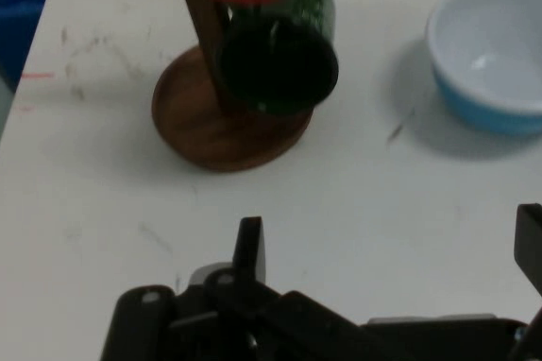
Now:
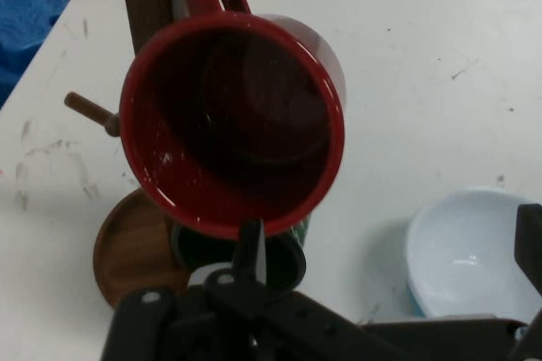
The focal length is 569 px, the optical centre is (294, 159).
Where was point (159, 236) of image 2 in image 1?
[204, 92]
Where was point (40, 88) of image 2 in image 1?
[66, 0]
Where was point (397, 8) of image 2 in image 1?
out of view
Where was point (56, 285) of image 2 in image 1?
[127, 151]
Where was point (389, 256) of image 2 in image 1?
[417, 70]
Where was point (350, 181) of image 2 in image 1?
[368, 17]
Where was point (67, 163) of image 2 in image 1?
[108, 56]
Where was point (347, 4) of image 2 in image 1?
out of view
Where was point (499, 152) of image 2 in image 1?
out of view
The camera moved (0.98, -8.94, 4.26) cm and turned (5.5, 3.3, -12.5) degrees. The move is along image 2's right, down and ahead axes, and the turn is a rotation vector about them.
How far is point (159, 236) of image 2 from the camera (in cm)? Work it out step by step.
In image 1: (204, 92)
Lens distortion: small
Without the rotation = (204, 92) rotated by (-5.5, -3.3, 12.5) degrees = (182, 125)
Shift in y = 125 − 236 = -111 px
Pixels from centre = 125 − 159 = -34 px
Depth = (focal length × move down − pixels from centre × move ahead) / shift = (569 × (-8.94) − (-34) × 4.26) / (-111) = (-5086.86 − (-144.84)) / (-111) = -4942.02 / (-111) = 44.5 cm
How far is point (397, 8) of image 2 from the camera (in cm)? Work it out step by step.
In image 1: out of view, so can't triangulate
Depth by eye ≈ 70.4 cm
